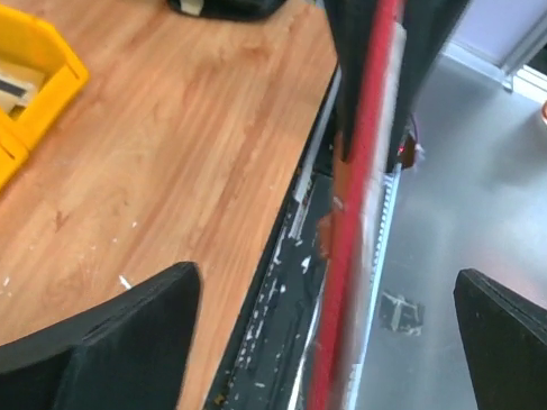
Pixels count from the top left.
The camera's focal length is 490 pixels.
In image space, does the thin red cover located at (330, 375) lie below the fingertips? yes
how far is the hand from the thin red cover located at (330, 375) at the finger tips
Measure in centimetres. around 5.0 centimetres
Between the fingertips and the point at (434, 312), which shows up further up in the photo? the fingertips
